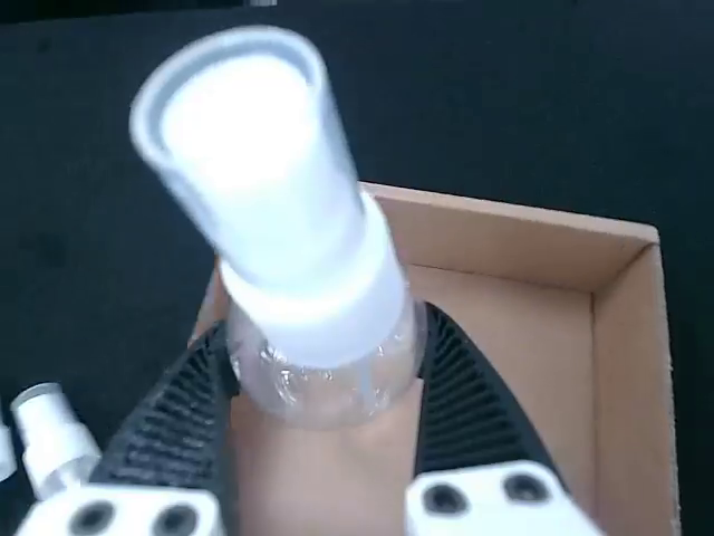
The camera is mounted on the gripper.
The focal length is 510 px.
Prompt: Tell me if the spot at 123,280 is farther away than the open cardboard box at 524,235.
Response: yes

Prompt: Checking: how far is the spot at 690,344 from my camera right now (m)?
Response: 0.221 m

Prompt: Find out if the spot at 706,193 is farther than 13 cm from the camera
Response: yes

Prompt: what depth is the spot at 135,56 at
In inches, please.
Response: 11.7 in

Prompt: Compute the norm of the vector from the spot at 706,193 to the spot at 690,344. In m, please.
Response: 0.080 m

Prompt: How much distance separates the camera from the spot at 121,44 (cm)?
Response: 30.1 cm

